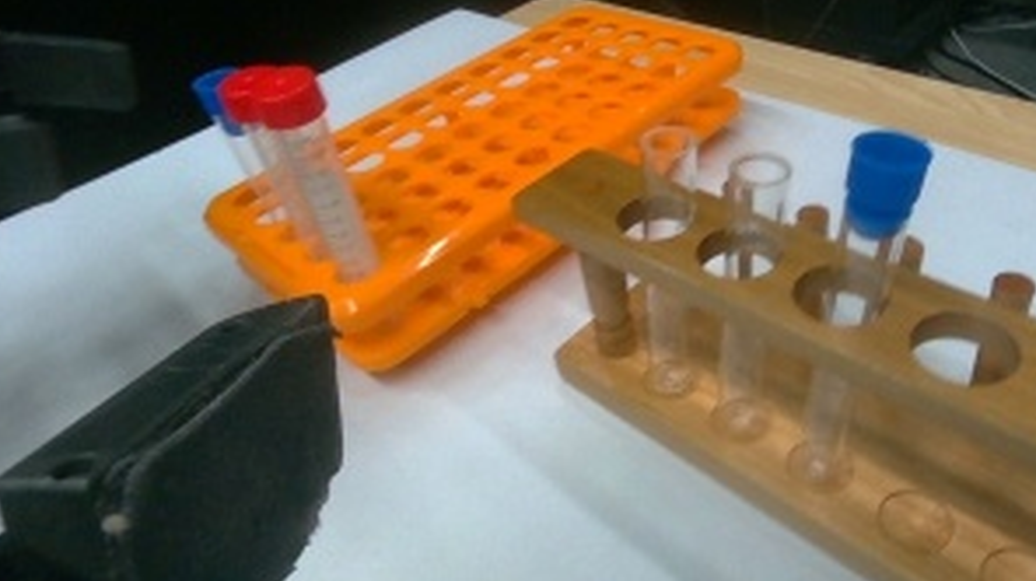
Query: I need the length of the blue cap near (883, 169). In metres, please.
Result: 0.022 m
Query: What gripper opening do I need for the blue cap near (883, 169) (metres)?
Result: 0.015 m
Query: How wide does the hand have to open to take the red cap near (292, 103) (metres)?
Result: 0.019 m
